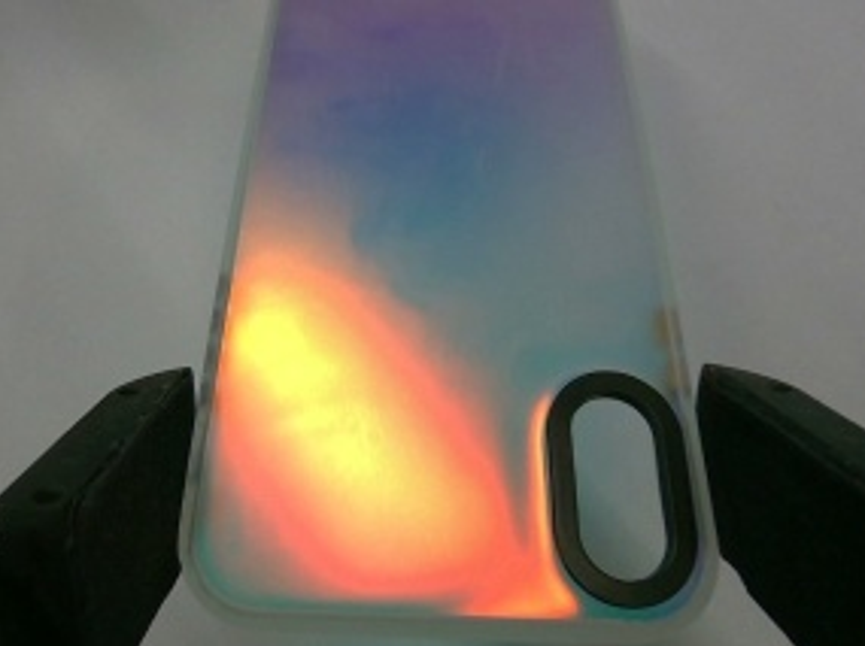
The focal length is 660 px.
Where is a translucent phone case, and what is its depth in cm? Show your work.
Pixel: (444, 310)
Opposite edges: (217, 319), (672, 319)
Size in pixels = 672 - 217 = 455 px
True size: about 5.9 cm
Distance = focal length * true size / size in pixels = 660 * 5.9 / 455 = 8.6 cm
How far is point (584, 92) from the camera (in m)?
0.11
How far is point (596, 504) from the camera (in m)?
0.12
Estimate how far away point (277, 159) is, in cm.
9.9
